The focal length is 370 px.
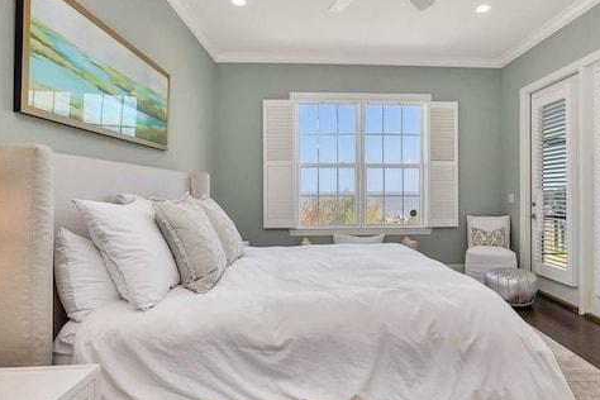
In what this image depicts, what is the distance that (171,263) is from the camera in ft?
5.75

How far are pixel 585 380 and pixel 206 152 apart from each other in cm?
394

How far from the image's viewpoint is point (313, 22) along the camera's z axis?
3725 millimetres

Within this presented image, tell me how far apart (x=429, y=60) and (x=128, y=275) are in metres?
4.32

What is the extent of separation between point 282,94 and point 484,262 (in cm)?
312

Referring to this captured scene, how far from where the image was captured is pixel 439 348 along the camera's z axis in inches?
50.8

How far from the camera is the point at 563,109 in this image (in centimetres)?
350

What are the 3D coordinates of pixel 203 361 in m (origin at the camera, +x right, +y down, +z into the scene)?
(-0.34, 0.58, 1.35)

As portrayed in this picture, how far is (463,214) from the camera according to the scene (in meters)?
4.62

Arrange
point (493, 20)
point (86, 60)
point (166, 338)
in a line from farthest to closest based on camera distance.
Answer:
point (493, 20) > point (86, 60) > point (166, 338)

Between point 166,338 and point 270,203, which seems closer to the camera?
point 166,338

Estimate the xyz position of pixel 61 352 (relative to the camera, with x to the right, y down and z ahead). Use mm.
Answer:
(-870, 566, 1442)

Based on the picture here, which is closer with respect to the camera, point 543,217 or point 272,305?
point 272,305

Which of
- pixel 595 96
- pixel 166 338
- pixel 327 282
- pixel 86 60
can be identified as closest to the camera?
pixel 166 338

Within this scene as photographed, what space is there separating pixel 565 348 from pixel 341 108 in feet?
11.3

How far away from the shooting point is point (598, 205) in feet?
9.73

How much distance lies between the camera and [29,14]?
1753 millimetres

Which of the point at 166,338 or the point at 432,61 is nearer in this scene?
the point at 166,338

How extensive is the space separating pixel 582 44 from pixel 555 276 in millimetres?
2232

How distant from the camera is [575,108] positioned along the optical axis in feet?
10.9

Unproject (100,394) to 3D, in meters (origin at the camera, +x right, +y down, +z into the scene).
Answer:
(-0.62, 0.62, 1.22)

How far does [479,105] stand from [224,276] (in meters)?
4.15

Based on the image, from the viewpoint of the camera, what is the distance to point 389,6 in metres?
3.38
